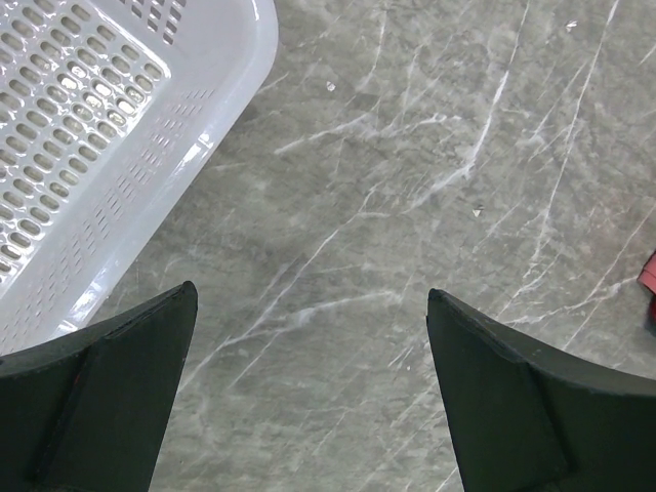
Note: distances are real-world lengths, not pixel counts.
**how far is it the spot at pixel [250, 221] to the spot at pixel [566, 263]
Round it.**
around 34 cm

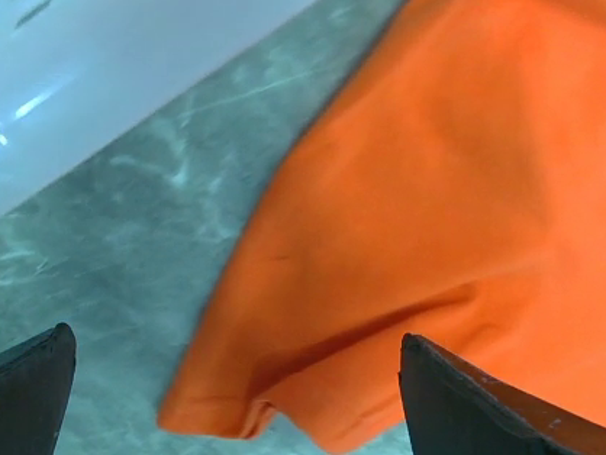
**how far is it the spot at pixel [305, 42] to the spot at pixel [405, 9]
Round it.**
around 3 cm

